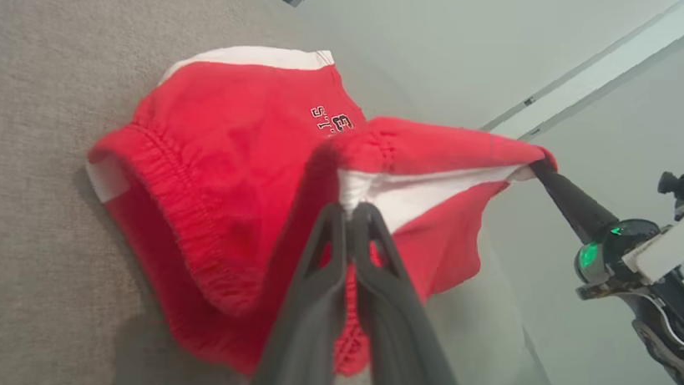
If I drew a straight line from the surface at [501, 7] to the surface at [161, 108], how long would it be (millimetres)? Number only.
1015
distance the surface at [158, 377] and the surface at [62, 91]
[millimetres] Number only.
133
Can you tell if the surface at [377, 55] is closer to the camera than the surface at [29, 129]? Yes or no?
no
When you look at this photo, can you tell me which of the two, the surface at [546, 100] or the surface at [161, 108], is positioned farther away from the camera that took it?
surface at [546, 100]
